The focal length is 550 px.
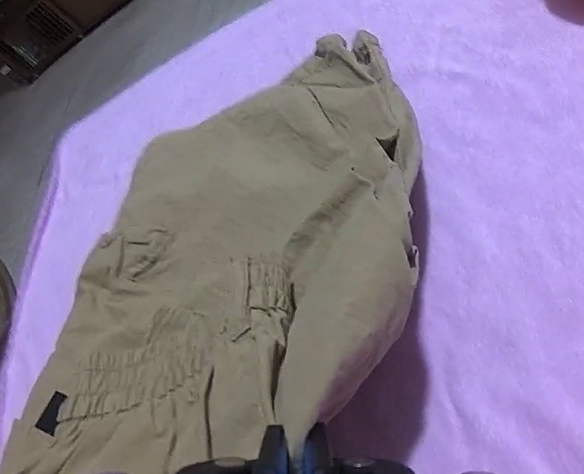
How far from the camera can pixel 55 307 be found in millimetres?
470

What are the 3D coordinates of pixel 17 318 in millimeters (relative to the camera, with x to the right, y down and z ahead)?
(-280, 76, 504)

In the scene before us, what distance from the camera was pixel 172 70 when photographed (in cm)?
58.0

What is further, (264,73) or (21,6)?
(21,6)

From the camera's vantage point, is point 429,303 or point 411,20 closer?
point 429,303

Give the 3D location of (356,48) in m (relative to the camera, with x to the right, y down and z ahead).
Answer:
(0.047, -0.142, 0.390)

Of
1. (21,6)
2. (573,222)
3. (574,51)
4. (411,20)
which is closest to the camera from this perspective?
(573,222)

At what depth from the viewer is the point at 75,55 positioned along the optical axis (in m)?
2.159

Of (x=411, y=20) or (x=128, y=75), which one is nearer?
(x=411, y=20)

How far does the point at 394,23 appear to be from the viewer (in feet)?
1.360

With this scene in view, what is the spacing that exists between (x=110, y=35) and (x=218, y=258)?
1976 millimetres

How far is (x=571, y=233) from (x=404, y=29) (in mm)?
228

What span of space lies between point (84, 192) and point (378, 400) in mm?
412

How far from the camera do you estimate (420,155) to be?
30.0cm

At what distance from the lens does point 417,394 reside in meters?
0.250

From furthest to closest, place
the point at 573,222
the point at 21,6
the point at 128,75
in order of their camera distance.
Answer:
1. the point at 21,6
2. the point at 128,75
3. the point at 573,222

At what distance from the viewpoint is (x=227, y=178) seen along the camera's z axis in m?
0.389

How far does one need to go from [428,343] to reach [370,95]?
0.557ft

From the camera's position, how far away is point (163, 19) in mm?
1745

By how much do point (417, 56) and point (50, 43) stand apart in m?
2.318

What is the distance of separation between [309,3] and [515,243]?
0.340 m

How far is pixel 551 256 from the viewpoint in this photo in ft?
0.818

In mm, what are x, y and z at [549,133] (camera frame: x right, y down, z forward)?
(146, -63, 286)
